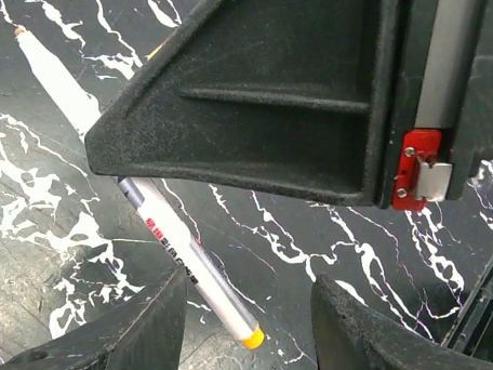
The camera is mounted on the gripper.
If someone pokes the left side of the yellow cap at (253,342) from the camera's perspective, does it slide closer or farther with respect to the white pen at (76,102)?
Farther

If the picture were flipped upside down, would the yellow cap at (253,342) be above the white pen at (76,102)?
Yes

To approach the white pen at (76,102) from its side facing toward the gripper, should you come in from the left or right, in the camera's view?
Right

